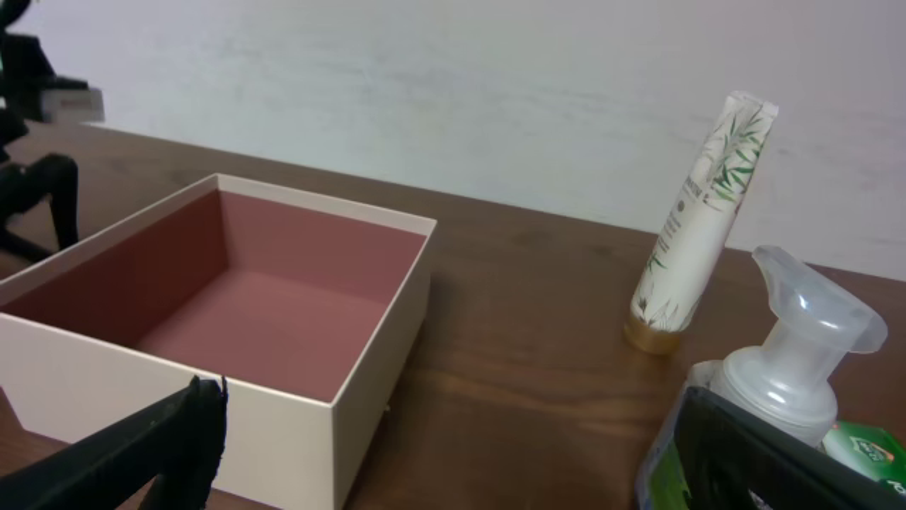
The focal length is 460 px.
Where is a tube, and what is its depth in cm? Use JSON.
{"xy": [681, 262], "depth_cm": 33.5}
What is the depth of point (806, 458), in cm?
6.9
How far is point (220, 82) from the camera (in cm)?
60.4
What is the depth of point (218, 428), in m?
0.092
